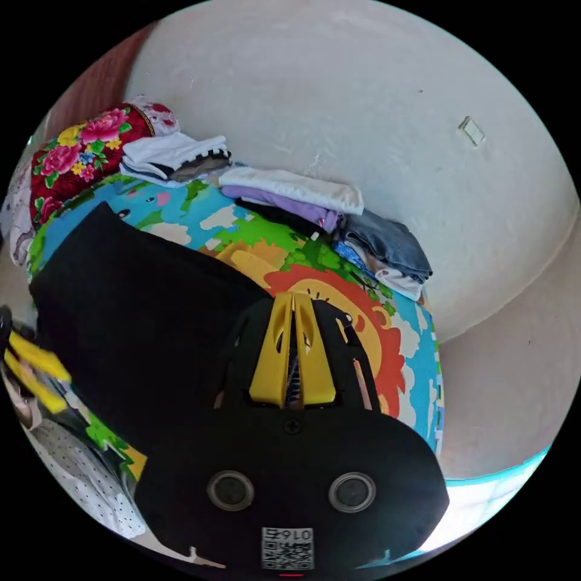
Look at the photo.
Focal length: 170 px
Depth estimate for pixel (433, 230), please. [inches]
About 23 in.
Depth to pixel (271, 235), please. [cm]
About 43 cm.
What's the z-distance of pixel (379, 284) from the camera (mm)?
About 489 mm.
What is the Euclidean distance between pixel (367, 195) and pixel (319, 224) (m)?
About 0.37 m.
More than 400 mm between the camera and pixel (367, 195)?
Yep.
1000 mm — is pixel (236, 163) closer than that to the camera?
Yep.
